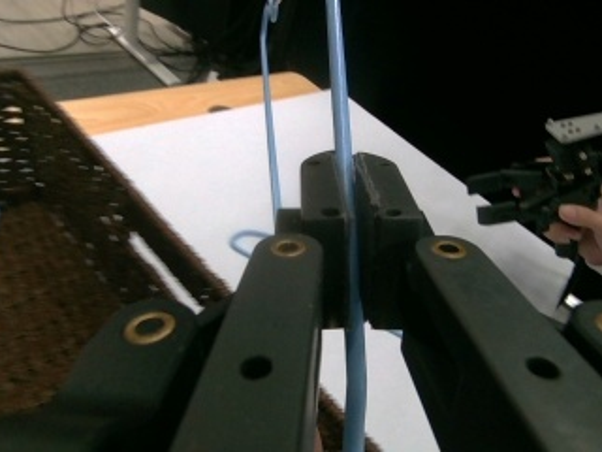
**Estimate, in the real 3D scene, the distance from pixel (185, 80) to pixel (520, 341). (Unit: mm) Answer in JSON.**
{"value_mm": 2088}

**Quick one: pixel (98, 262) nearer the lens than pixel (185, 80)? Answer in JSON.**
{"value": true}

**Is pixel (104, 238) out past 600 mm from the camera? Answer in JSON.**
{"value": false}

